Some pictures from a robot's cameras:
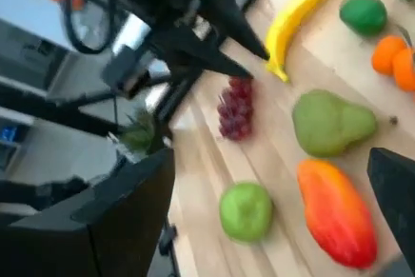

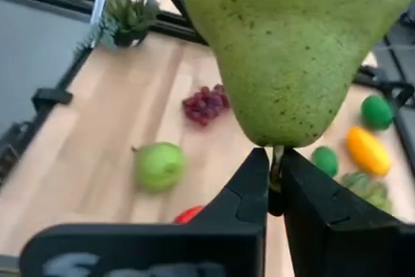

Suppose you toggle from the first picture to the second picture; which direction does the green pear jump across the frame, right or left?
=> Left
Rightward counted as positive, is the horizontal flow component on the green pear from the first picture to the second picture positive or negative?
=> Negative
